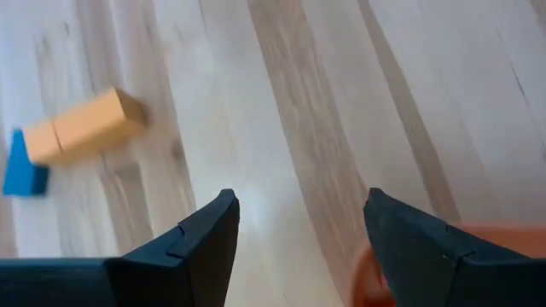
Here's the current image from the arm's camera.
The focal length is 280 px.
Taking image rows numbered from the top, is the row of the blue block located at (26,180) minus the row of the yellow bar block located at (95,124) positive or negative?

positive

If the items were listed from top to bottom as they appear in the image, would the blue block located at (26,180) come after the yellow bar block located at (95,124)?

yes

